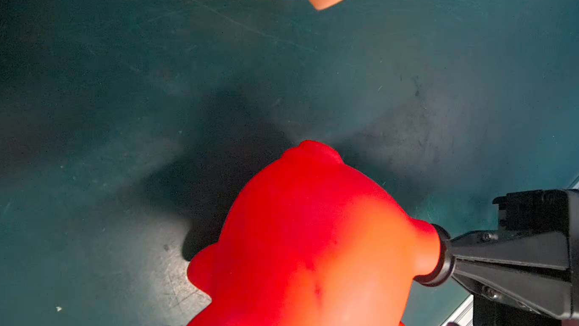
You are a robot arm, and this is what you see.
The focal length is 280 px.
1. By how much, and which way, is the red piggy bank at 316,259 off to the side of the gripper, in centimeters?
right 0.3
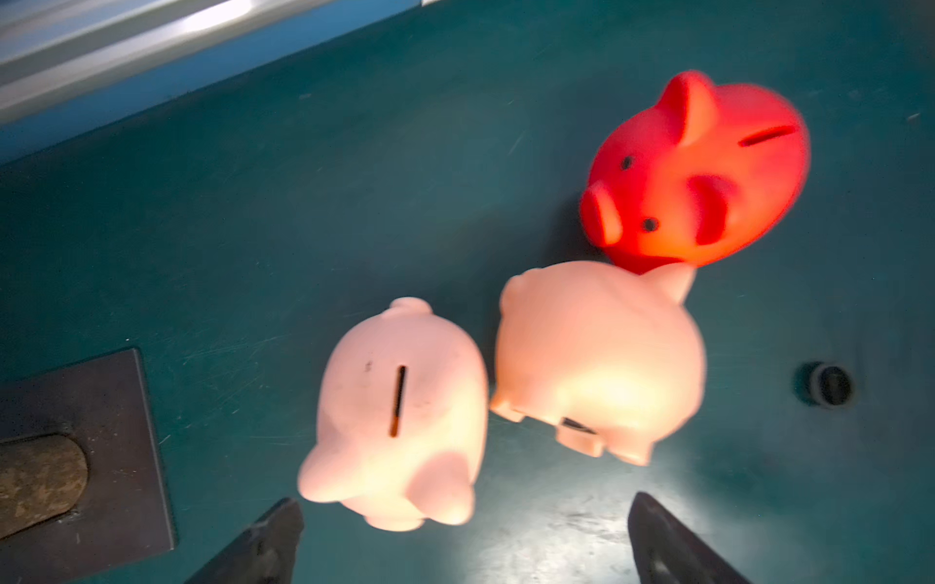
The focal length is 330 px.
2. By how much, and which way, is the glossy red plastic piggy bank at 699,171 off to the side of the gripper, in centimeters?
right 12.3
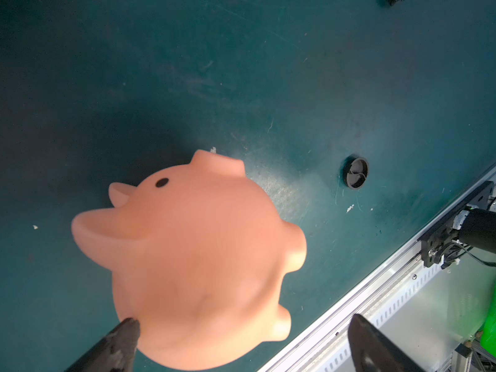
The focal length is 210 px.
3. By how much, and which way, is the piggy bank at 195,243 off to the side of the gripper, in centimeters?
left 2.1
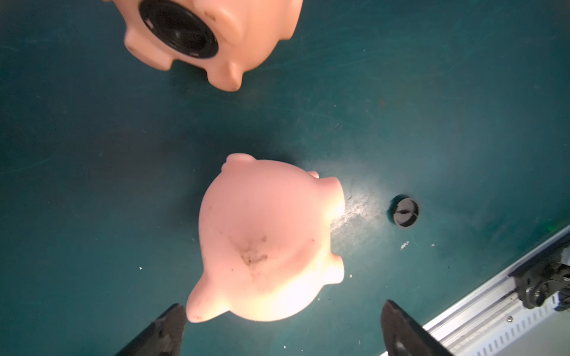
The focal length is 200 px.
4. By how much, and which way, is the piggy bank at 270,208 off to the side of the gripper, in centimeters?
left 0.7
